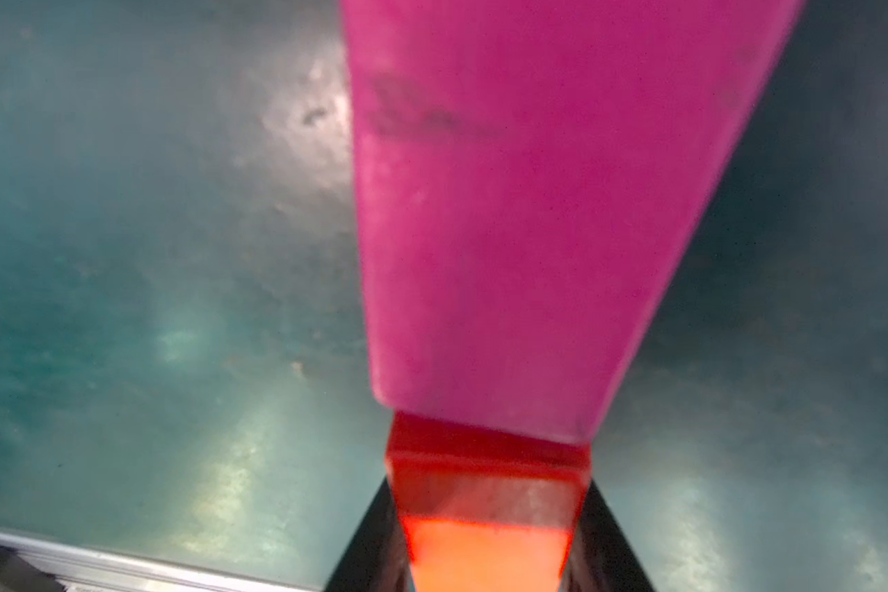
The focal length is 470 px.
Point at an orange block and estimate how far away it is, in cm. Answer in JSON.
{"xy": [487, 492], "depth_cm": 7.3}
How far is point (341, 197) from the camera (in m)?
0.062
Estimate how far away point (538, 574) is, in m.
0.091
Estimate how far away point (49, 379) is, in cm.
10.3
